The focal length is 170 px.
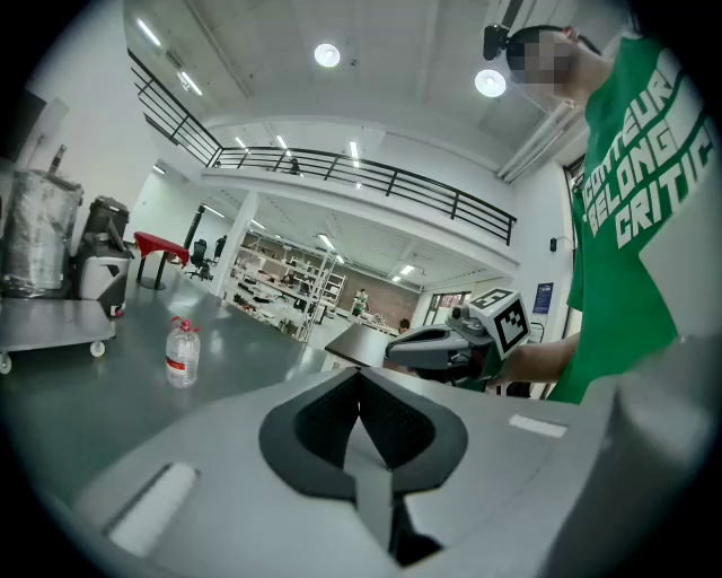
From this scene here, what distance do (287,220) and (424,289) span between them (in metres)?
6.193

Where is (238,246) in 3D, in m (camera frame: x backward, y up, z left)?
(-3.078, 0.808, 2.559)

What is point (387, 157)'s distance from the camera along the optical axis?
124.14 inches

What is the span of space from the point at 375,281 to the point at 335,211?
16.034 feet

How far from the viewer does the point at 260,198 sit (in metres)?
3.177

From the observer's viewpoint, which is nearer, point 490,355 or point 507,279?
point 490,355

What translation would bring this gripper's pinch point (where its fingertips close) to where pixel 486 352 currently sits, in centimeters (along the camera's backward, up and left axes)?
(-6.7, -3.2, -15.1)

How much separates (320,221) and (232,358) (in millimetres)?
3932

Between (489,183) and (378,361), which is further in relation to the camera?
(489,183)

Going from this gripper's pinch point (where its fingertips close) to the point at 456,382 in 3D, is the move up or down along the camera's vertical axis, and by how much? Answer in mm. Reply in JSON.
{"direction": "down", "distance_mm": 85}

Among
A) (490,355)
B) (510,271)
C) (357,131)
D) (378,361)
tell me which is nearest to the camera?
(490,355)

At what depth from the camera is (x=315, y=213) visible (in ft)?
13.493

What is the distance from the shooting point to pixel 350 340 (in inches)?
50.90

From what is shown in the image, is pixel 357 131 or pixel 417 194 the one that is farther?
pixel 357 131

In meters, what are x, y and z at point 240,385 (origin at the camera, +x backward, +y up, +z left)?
(-1.209, -0.906, 1.075)

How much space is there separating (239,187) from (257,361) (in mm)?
3687

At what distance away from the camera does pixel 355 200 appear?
108.19 inches

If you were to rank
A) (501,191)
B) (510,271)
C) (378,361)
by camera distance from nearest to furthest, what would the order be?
(378,361), (510,271), (501,191)

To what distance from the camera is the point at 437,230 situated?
8.554 feet

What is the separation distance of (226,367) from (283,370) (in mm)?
657

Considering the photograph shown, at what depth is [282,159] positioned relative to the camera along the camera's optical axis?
3.232 metres

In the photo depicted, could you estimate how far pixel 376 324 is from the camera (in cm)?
509.3

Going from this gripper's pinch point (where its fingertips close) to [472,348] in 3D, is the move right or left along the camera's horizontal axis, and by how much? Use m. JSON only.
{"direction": "right", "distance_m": 0.135}

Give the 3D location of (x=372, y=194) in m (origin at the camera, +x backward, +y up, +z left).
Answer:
(-2.651, 1.520, -0.208)

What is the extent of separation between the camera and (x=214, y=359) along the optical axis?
1310mm

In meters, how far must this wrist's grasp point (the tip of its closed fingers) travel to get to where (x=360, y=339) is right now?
1.387

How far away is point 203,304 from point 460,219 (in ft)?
16.158
